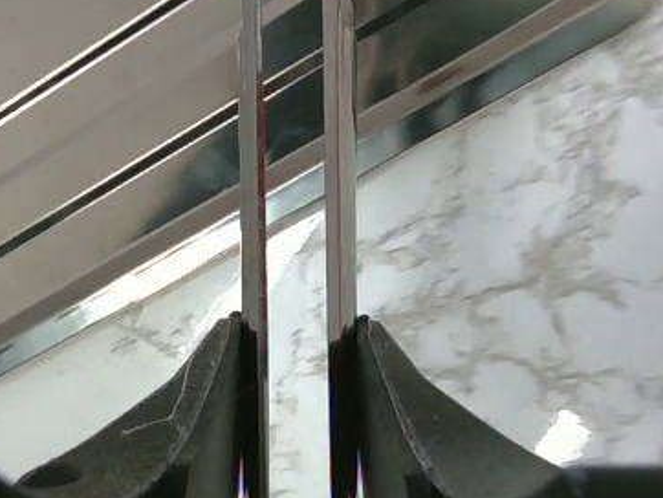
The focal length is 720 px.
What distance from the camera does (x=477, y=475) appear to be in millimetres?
74

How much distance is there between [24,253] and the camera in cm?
25.7

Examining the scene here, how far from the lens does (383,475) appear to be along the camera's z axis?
94 mm

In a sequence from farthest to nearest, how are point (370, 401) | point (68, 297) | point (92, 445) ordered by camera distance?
point (68, 297), point (370, 401), point (92, 445)

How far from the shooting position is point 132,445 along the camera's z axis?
83 millimetres

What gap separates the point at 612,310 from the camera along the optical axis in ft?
0.727

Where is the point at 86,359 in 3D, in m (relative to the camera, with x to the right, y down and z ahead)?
(-0.088, 0.040, 0.254)

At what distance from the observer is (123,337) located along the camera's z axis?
0.252 meters

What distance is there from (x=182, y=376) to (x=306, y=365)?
0.429ft

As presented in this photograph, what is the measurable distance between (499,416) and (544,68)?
4.27 inches

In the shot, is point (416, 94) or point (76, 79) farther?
point (76, 79)

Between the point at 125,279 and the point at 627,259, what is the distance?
16.3 centimetres

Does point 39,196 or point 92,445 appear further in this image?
point 39,196

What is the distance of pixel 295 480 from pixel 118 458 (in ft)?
0.563

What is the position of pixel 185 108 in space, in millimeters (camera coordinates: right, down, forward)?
(-50, -48, 245)

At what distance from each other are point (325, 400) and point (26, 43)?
167mm

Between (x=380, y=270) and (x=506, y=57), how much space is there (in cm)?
7.7

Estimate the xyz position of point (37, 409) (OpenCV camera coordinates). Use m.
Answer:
(-0.107, 0.059, 0.258)

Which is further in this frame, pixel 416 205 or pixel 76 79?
pixel 76 79

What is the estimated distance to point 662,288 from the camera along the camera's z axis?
0.219 m

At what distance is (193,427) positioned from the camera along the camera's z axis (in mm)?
90

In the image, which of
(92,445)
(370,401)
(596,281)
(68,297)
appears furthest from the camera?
(68,297)

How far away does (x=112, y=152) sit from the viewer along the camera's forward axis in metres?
0.250
